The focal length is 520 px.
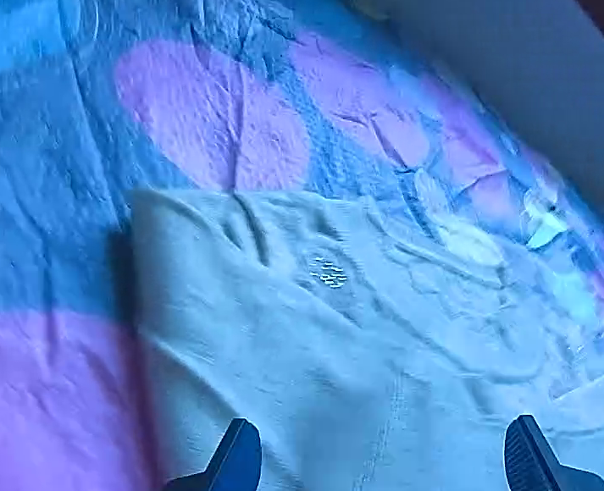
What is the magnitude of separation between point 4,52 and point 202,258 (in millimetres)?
148

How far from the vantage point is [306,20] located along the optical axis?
46.1 centimetres

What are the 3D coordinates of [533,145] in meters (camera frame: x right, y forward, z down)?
(0.415, 0.874, -0.192)

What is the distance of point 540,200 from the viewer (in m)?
0.602

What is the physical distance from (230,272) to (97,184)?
0.068m

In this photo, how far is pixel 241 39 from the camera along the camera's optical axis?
0.363 metres

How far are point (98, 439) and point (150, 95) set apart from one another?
0.600 feet

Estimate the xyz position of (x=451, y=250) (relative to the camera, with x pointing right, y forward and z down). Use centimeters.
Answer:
(10.9, 37.2, 0.3)

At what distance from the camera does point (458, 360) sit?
11.18 inches

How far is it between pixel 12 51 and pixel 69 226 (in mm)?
110

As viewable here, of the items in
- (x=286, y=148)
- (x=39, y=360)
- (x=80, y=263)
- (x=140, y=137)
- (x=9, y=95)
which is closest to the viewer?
(x=39, y=360)

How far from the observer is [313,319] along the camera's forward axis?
0.741 feet

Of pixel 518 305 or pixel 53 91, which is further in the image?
pixel 518 305

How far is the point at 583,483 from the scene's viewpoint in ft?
0.257

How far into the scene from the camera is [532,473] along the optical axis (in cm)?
8.8

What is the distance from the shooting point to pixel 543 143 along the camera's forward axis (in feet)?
2.868

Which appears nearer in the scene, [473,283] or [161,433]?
[161,433]

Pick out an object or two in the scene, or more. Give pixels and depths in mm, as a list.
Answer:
- small beige knit sweater (377,406): 215 mm
